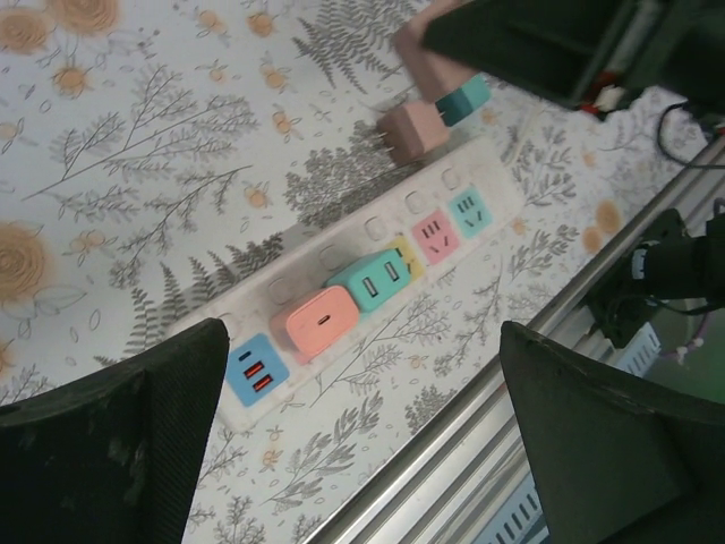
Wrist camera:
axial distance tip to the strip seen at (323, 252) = 4.9 in.
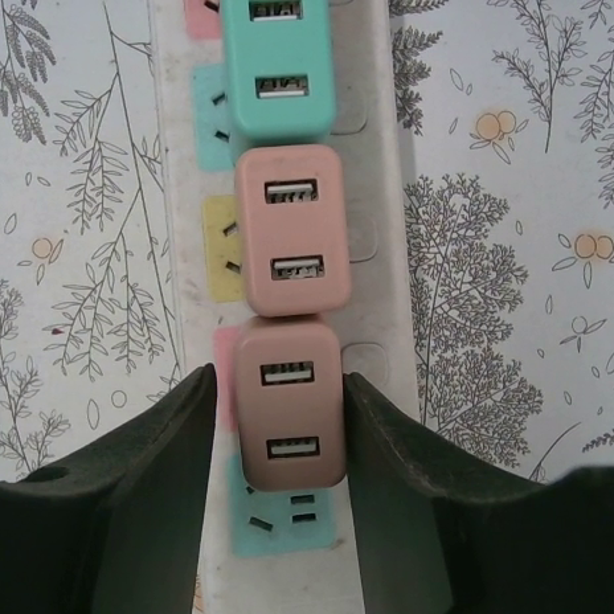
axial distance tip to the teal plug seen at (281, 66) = 1.6 in.
